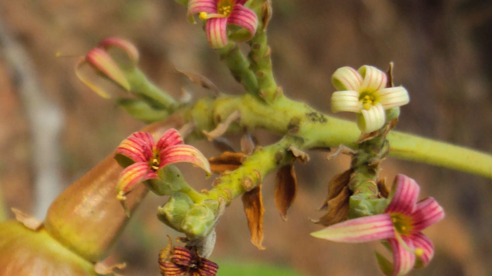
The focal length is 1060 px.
(1) gripper aperture needed for the pink striped flower at x=395, y=228?
Solution: 1.5 centimetres
(2) How far is the pink striped flower at x=395, y=228 from where the picture was taken?
a: 8.7 centimetres
b: 6.1 centimetres
c: 12.3 centimetres
Solution: c
(3) Say the depth of the blurred pink flower at x=153, y=157.
a: 12.5 centimetres
b: 29.4 centimetres
c: 19.2 centimetres
Solution: a
(4) How far is the blurred pink flower at x=153, y=157 from the pink striped flower at x=395, y=228?
a: 2.9 centimetres
b: 6.2 centimetres
c: 27.4 centimetres
d: 13.0 centimetres
Solution: a
